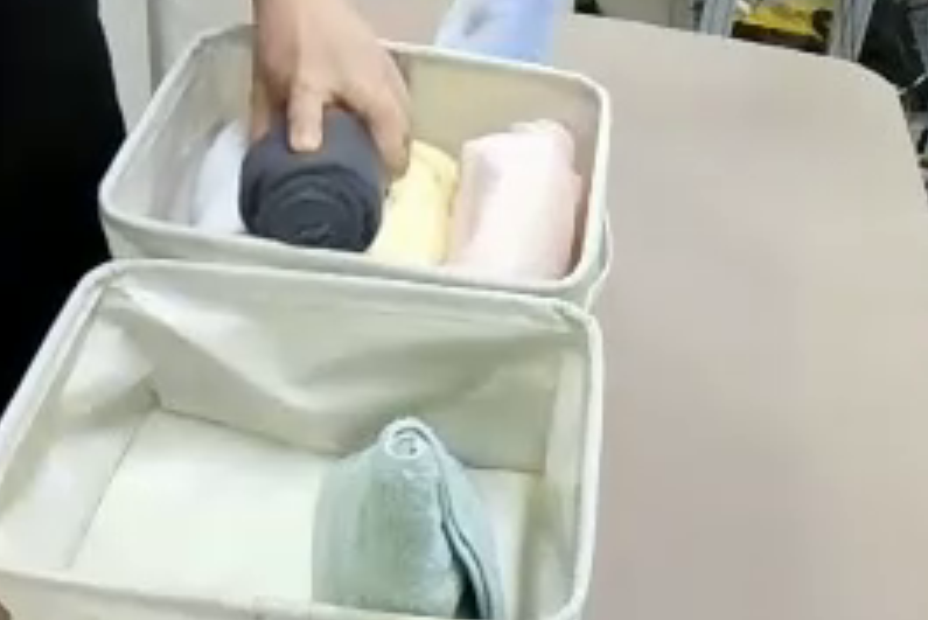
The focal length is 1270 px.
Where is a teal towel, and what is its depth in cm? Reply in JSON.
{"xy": [400, 537], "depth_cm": 51.2}
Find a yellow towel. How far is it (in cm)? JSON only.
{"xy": [418, 211], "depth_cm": 79.4}
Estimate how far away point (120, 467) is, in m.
0.720
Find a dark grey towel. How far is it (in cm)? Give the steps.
Pixel: (316, 201)
Edges: (243, 180), (383, 180)
Size in pixels = 383 - 243 = 140 px
Actual size: about 8.3 cm
Depth = focal length * actual size / size in pixels = 1270 * 8.3 / 140 = 75.3 cm
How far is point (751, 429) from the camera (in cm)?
78.6
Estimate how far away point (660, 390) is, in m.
0.804
